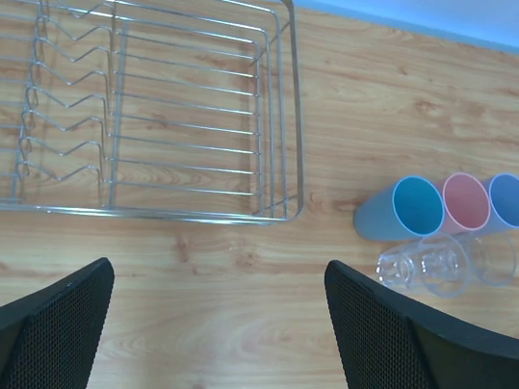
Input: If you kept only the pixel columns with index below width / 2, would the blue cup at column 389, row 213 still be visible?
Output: No
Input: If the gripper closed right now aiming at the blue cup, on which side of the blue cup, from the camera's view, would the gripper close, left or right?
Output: Left
